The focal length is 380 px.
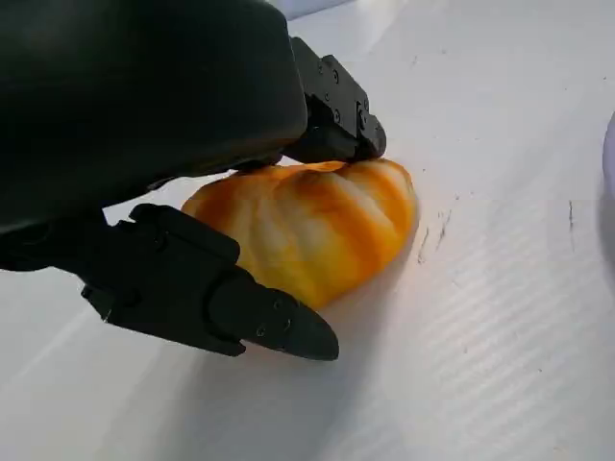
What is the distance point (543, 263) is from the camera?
0.431ft

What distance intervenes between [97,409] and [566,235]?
204mm

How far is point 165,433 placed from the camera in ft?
0.475

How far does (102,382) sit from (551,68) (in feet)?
0.918

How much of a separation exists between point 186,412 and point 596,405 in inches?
5.35

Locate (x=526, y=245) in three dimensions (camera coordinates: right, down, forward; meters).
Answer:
(0.079, 0.005, 0.139)

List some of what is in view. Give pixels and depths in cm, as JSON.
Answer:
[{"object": "orange-and-white striped bread", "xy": [317, 221], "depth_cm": 13.1}]

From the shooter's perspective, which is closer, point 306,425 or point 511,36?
point 306,425

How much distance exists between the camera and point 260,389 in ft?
0.464

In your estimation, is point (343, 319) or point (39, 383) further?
point (39, 383)

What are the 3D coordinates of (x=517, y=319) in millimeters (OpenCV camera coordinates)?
(67, 29, 122)

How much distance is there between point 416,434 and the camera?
0.111 meters

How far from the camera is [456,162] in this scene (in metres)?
0.182

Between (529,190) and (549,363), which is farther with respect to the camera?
(529,190)

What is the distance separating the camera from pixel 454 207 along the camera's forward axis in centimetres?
16.4

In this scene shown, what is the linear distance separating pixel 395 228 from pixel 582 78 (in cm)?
13.5

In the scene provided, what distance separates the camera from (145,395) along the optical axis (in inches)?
6.33

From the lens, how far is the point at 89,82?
5.4cm
